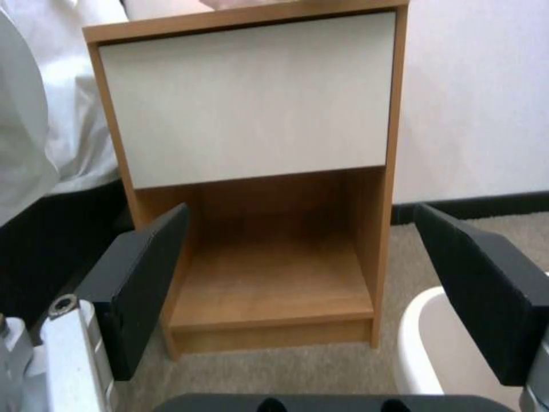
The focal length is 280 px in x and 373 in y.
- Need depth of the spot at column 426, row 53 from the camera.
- 25.4in
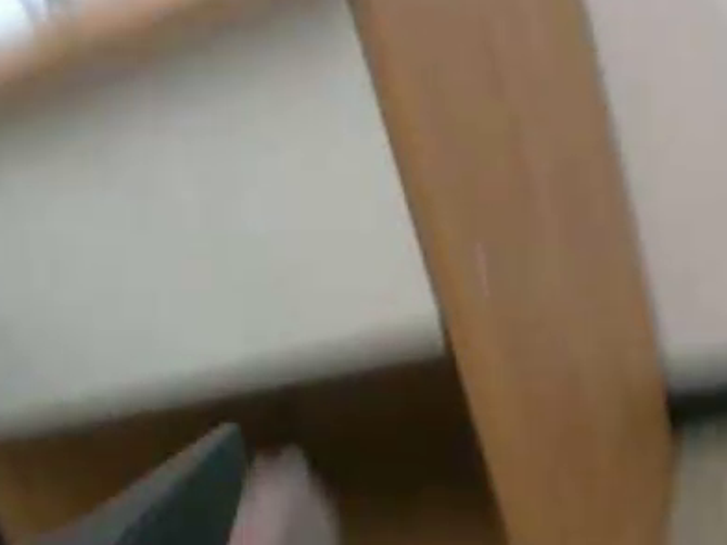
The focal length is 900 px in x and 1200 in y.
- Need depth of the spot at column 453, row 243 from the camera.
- 18.5in
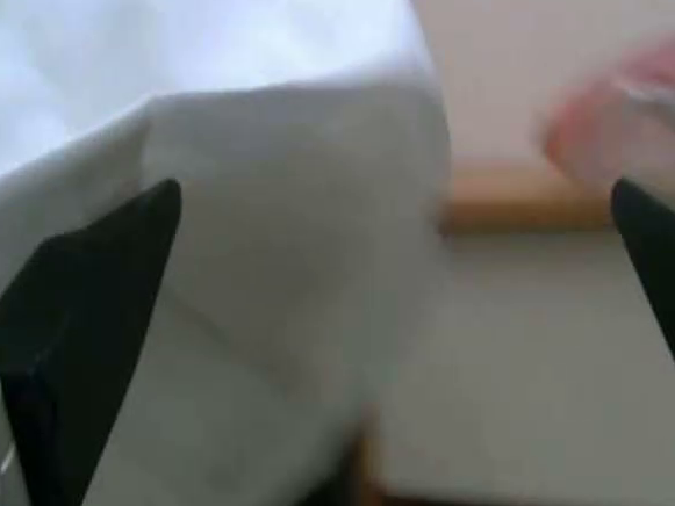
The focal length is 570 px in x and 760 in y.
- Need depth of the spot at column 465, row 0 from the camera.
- 27.0in
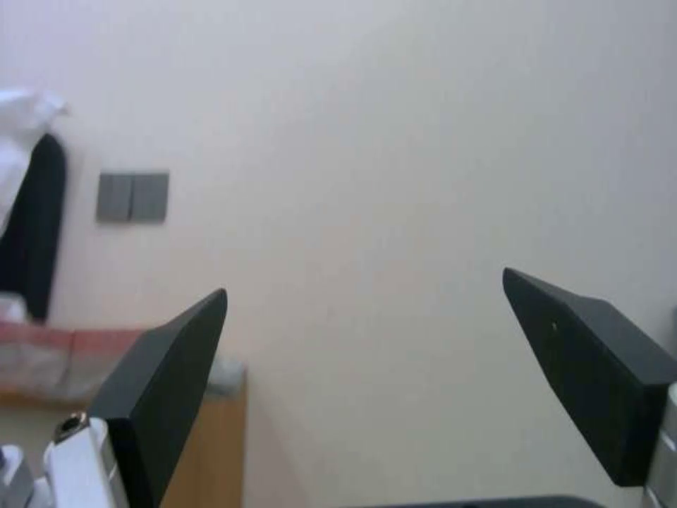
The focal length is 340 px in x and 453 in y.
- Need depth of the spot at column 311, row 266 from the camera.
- 29.8in
